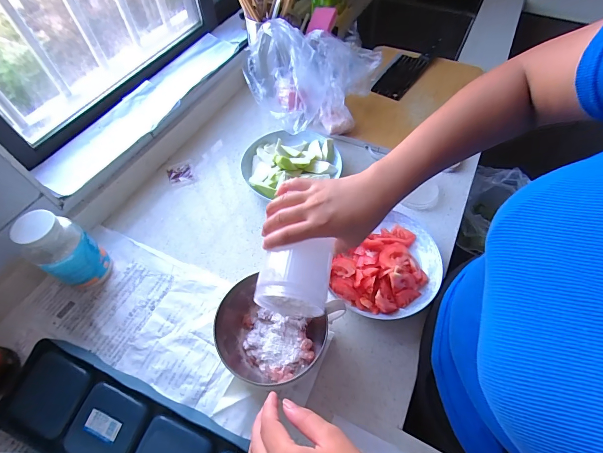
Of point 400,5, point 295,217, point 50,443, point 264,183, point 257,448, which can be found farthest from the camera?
point 400,5

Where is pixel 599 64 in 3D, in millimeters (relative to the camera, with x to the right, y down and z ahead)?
(226, -123, 244)

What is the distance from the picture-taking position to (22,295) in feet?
1.69

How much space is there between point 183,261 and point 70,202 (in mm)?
212

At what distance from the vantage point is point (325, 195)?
0.35 meters

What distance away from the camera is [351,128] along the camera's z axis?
0.70 meters

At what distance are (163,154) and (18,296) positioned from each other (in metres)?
0.35

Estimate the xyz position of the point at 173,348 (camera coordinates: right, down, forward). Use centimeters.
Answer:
(-18.6, 17.7, 46.9)

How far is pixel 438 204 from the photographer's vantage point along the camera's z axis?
0.62m

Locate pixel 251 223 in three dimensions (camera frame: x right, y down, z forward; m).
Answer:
(-0.091, -0.005, 0.592)

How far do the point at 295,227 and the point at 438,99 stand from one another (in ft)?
2.01

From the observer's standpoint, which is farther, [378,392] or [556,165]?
[556,165]

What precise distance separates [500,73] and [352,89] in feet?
1.42

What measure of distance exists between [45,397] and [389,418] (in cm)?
45.5

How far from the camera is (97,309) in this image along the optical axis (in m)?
0.51

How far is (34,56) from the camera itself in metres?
0.64

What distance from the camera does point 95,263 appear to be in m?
0.50

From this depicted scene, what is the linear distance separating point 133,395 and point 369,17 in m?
1.23

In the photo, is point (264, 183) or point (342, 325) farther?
point (264, 183)

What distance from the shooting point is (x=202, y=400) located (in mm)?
434

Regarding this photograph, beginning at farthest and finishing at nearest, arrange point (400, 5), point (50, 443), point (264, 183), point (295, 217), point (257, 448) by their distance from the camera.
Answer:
point (400, 5) > point (264, 183) > point (50, 443) > point (295, 217) > point (257, 448)

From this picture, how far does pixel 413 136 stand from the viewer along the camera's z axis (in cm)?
34.5

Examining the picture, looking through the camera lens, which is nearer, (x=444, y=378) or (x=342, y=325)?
(x=444, y=378)
